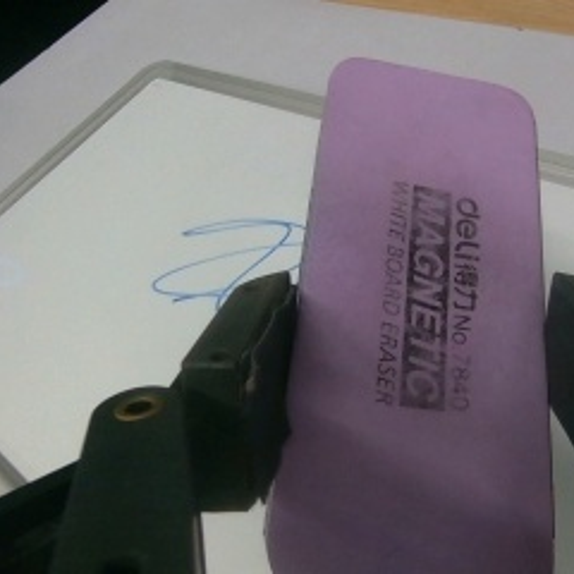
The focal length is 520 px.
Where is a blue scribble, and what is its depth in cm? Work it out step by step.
Location: (249, 257)
Endpoints: (155, 293), (291, 223)
Size in the image = sqrt((291 - 155)**2 + (293 - 223)**2) = 153 px
Real size ~ 7.7 cm
Depth = focal length * real size / size in the image = 520 * 7.7 / 153 = 26.2 cm
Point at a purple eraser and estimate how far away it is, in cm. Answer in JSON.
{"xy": [412, 489], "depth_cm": 8.3}
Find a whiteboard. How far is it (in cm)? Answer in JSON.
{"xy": [60, 309], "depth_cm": 27.0}
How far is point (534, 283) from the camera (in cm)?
9.7
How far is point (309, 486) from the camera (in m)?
0.08
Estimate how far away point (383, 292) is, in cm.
9.3
